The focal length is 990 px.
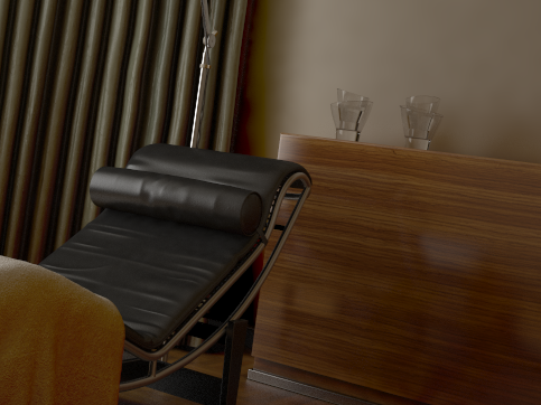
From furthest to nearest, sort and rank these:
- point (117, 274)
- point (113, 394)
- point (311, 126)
point (311, 126) > point (117, 274) > point (113, 394)

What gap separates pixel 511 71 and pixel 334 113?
665mm

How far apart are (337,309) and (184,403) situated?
643 millimetres

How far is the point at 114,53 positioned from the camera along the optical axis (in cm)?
388

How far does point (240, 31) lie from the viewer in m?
3.97

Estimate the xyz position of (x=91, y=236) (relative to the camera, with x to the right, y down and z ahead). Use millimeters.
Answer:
(-545, 104, 3011)

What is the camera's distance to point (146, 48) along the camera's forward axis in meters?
3.90

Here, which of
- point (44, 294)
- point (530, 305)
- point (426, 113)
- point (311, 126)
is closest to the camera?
point (44, 294)

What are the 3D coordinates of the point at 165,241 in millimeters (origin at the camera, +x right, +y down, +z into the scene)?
(-311, 113, 2936)

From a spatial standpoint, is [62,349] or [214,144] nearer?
[62,349]

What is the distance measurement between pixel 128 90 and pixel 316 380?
4.34 ft

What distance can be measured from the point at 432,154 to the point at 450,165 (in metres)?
0.07

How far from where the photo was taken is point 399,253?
340 cm

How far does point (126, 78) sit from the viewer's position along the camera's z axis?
393 centimetres

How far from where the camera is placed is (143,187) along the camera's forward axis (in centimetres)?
298

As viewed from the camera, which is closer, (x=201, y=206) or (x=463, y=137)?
(x=201, y=206)

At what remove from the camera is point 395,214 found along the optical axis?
3.41 m

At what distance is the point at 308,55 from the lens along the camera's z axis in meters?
4.07

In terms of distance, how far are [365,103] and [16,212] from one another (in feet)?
4.61

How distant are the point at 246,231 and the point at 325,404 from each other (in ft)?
2.97

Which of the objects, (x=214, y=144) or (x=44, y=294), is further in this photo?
(x=214, y=144)

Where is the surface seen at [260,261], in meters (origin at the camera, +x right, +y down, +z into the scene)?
(-0.04, 0.24, 4.16)

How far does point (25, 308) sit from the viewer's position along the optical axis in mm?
2024
